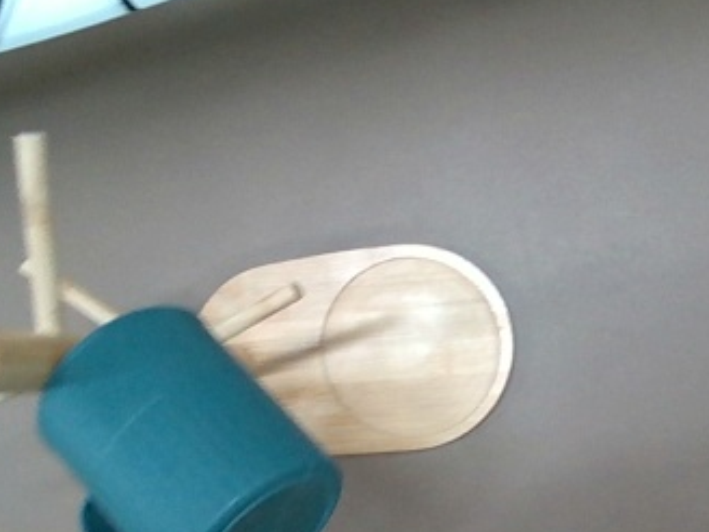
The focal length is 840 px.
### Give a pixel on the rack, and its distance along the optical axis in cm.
(392, 344), 55.5 centimetres

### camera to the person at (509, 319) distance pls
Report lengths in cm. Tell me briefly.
I'd need a view that shows the person, and this one doesn't.

